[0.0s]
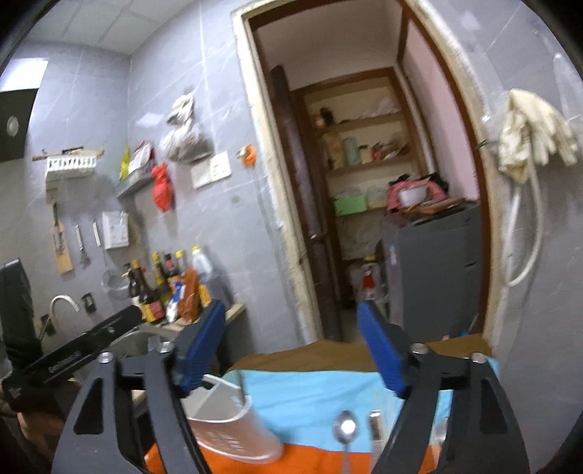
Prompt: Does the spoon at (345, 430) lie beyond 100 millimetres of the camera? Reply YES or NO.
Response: YES

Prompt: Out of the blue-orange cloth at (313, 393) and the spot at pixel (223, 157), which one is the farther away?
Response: the spot at pixel (223, 157)

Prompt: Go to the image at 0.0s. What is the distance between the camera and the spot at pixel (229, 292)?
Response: 829 millimetres

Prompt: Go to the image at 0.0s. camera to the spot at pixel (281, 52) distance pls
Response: 1472 millimetres

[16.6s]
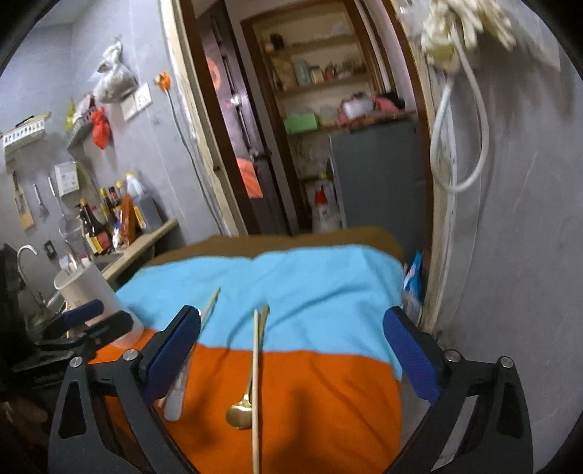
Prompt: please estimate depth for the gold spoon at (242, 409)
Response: 154 millimetres

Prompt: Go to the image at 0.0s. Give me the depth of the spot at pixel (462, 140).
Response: 794 millimetres

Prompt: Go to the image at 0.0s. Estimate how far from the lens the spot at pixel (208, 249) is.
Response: 819 millimetres

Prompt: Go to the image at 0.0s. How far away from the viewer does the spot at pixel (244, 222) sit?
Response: 740 millimetres

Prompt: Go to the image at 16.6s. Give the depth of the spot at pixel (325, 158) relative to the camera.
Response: 1717 millimetres

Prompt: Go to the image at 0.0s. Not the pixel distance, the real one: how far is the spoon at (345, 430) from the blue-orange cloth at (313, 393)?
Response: 93 millimetres

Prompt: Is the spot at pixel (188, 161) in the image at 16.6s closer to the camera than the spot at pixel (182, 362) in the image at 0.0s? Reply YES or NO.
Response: NO

